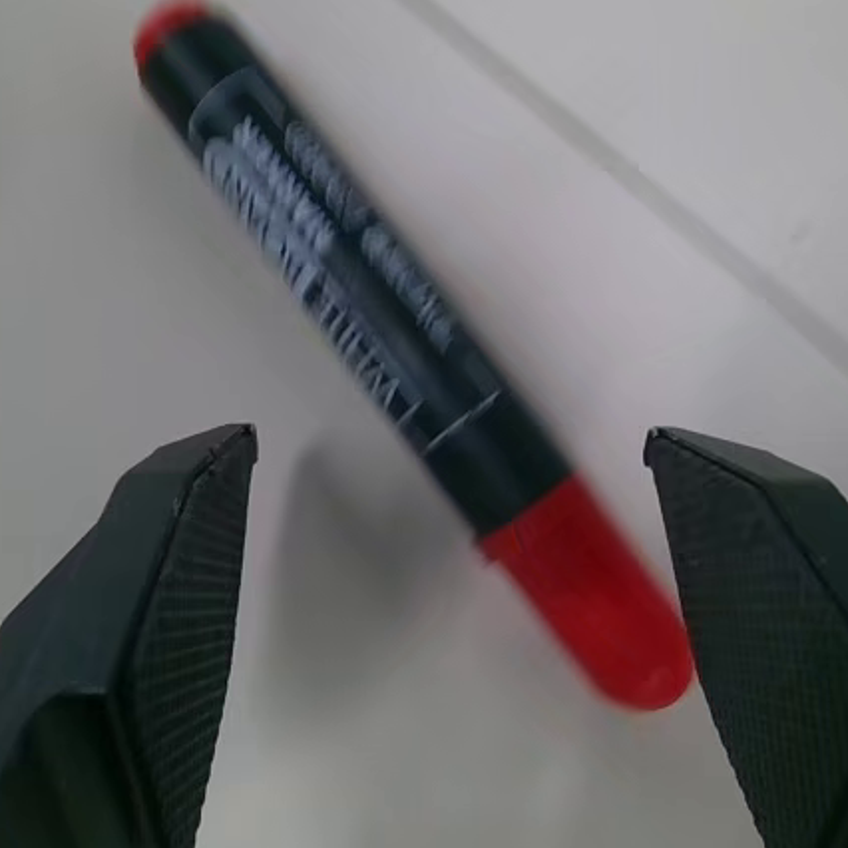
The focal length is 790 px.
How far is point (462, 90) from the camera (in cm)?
14.1
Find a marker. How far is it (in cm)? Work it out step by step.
Location: (405, 345)
Edge pixels: (367, 389), (460, 321)
Size in the image = sqrt((460 - 367)^2 + (389 - 321)^2) = 115 px
Real size: about 1.7 cm
Distance from the camera = focal length * real size / size in the image = 790 * 1.7 / 115 = 11.7 cm
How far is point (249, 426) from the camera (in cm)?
10.3
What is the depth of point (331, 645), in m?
0.11
